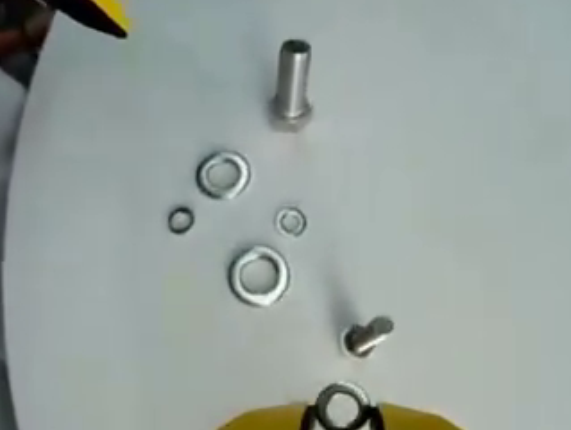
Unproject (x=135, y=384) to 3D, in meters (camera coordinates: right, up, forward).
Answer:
(-0.086, -0.092, 0.185)

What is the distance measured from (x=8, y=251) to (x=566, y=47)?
24.96 inches

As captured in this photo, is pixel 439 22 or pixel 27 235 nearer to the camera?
pixel 27 235

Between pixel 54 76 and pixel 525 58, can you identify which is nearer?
pixel 54 76

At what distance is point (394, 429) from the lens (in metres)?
0.085

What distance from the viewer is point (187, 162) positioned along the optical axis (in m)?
0.250

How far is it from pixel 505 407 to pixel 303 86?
0.240 m

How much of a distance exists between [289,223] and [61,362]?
0.167 m

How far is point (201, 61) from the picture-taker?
0.296 meters

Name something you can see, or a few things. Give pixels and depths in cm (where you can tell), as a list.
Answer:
- small bolt (366,334)
- worktop (545,162): 26.9 cm

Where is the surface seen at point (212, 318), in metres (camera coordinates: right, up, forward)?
(-0.042, -0.057, 0.205)

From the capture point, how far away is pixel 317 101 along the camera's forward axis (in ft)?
0.916

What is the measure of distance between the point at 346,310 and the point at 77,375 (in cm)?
16.5

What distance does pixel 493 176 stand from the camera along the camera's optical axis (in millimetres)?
257

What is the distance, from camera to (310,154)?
0.839ft

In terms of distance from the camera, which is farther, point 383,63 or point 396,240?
point 383,63

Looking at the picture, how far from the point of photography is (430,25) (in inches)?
13.38

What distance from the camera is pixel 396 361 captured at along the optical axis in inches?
7.71
